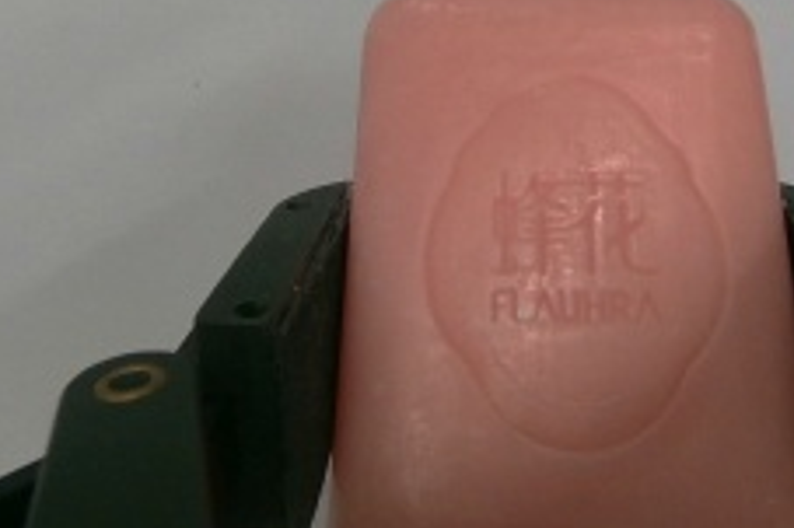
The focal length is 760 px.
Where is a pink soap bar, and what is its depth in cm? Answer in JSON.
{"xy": [575, 473], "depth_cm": 6.7}
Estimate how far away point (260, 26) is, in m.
0.162
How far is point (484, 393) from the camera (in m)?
0.069
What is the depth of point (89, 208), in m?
0.143
